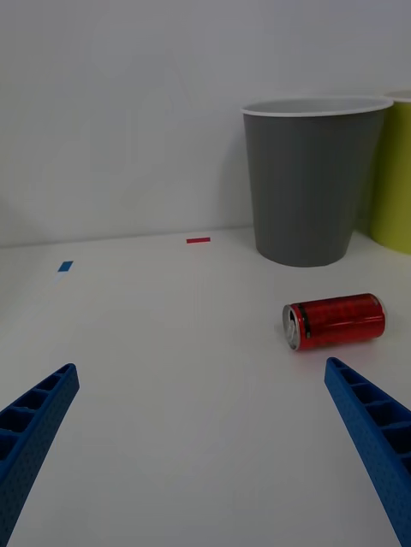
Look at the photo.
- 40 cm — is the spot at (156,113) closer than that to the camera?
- No.
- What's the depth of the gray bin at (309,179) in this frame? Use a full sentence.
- In camera coordinates, the gray bin at (309,179) has a depth of 44.9 cm.
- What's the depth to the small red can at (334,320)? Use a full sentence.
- The estimated depth of the small red can at (334,320) from the camera is 35.9 cm.
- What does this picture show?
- It shows a robot gripper's view of a white surface with a red can lying on its side and two bins behind it.
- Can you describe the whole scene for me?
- Two blue gripper fingers reach in from the lower corners over a white surface, where a shiny red can lies on its side at the right. Behind the can stand a gray bin and a partly visible yellow-green bin. A small blue mark and a small red mark sit farther left, near a plain pale wall.
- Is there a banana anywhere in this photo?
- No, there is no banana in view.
